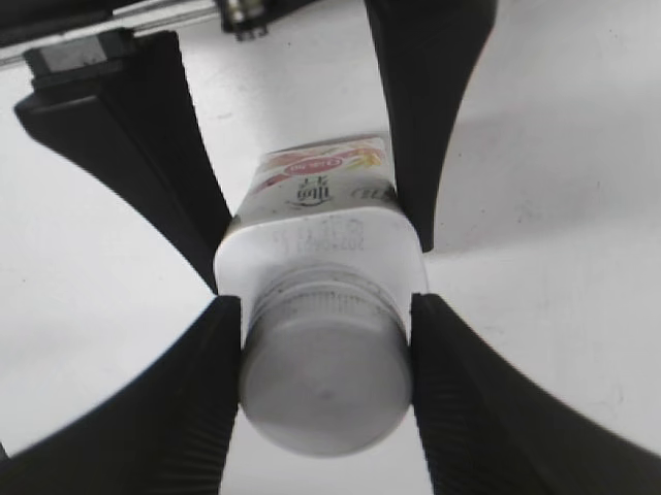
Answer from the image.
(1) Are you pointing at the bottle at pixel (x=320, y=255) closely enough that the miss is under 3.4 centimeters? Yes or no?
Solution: yes
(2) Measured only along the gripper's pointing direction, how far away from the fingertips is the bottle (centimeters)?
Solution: 1.2
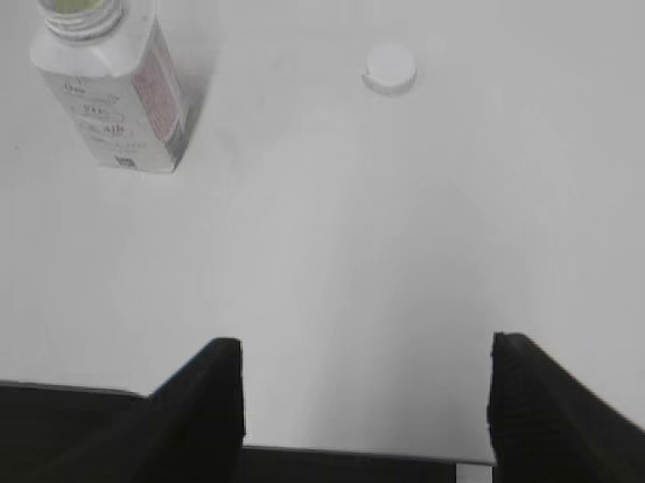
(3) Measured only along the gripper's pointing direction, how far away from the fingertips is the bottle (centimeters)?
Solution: 21.5
